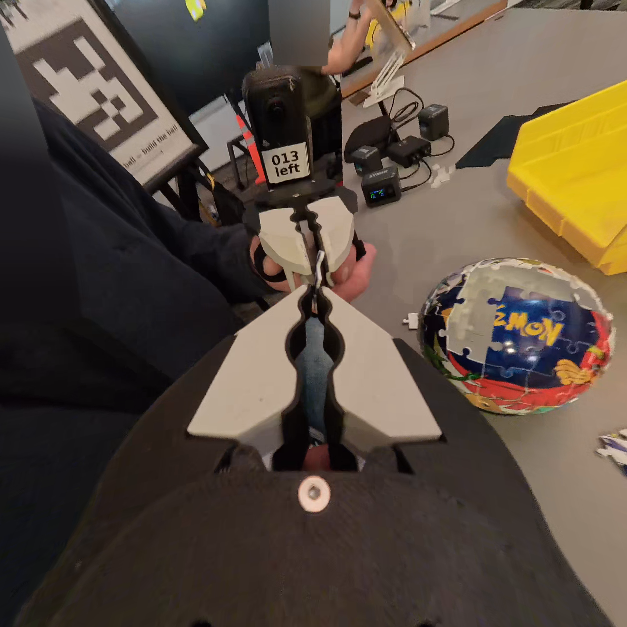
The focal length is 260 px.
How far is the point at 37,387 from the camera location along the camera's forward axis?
16.6cm

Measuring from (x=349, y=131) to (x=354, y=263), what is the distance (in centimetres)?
104.6

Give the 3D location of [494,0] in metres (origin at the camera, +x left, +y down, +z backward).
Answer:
(-0.802, -1.383, -1.162)

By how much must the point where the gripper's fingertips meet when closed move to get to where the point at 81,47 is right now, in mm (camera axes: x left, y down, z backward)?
(388, -429, -286)

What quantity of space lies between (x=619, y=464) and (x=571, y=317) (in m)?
0.134

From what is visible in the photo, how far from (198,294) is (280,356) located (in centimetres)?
24.0

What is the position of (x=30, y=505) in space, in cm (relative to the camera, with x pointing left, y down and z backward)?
(15.0, 10.2, -13.9)

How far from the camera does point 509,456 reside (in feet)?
0.198

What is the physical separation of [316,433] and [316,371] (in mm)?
86

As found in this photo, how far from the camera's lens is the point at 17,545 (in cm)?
13.1

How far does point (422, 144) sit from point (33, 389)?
77.5 centimetres

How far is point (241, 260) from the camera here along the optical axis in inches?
14.48

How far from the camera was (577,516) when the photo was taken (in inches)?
7.53

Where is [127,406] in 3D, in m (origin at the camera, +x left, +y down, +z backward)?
(0.141, 0.070, -0.200)

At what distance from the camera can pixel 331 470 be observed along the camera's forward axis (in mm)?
253

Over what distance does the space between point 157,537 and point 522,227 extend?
488mm

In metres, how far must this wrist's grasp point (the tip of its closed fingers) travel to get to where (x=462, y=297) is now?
0.118

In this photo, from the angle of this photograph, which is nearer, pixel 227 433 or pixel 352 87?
pixel 227 433

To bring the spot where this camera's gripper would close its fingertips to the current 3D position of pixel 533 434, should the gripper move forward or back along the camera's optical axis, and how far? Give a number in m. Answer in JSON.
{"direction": "forward", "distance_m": 0.077}

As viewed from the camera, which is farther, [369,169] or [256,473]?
[369,169]

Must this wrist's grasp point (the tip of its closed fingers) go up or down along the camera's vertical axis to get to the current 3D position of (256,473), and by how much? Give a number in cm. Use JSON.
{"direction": "down", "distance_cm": 4.7}

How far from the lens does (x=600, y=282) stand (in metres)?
0.283

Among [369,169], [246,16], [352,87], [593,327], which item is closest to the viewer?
[593,327]

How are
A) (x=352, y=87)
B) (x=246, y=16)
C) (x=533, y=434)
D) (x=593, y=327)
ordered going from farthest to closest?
(x=246, y=16) > (x=352, y=87) > (x=533, y=434) > (x=593, y=327)

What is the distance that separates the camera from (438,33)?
123.1cm

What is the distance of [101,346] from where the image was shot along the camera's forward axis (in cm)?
19.7

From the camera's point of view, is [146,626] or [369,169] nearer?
[146,626]
